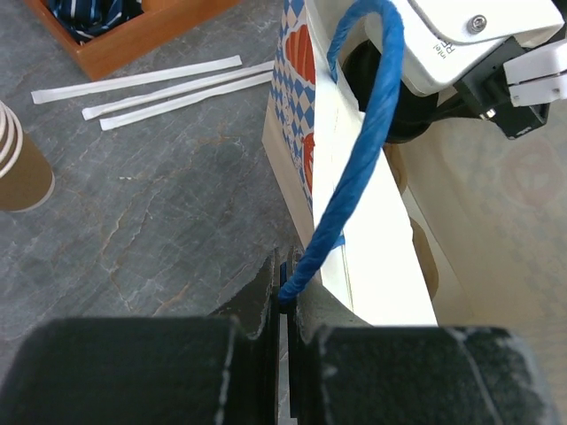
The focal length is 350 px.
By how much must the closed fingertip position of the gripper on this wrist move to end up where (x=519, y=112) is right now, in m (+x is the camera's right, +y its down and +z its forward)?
(0.114, -0.068, 0.017)

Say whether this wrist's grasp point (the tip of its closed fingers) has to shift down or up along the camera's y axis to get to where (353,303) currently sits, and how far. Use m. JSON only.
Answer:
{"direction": "down", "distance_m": 0.021}

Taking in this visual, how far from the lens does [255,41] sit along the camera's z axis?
458 millimetres

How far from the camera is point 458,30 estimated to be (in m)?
0.11

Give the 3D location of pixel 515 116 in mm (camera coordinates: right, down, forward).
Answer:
(111, -48, 168)

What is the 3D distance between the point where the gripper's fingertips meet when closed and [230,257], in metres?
0.23

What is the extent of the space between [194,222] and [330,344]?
0.36m

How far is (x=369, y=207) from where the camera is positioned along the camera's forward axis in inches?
6.57

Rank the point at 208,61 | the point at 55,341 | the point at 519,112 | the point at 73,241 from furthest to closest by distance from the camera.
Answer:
the point at 208,61 → the point at 73,241 → the point at 519,112 → the point at 55,341

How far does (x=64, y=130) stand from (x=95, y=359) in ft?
1.41

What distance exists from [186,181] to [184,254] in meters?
0.08

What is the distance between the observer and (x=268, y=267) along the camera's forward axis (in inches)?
4.60

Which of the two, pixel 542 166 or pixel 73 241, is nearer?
pixel 542 166

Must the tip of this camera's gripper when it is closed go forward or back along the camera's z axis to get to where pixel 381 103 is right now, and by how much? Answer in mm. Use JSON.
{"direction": "back", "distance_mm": 85}

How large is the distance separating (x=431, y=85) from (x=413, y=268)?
89 mm

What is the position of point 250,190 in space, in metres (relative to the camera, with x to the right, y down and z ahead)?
(-0.044, -0.026, 0.397)

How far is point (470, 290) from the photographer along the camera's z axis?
15.98 inches

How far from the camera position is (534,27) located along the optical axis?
11.2cm

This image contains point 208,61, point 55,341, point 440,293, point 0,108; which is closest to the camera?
point 55,341

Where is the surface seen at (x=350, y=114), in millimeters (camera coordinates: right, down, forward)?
(32, -51, 177)

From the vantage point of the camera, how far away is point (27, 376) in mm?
31

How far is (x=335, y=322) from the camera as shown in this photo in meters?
0.07

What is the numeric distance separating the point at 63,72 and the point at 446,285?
1.683 ft

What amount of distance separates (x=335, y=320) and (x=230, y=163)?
1.135ft

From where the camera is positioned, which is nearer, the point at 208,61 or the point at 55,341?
the point at 55,341

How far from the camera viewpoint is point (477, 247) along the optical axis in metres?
0.37

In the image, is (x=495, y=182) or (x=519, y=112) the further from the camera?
(x=495, y=182)
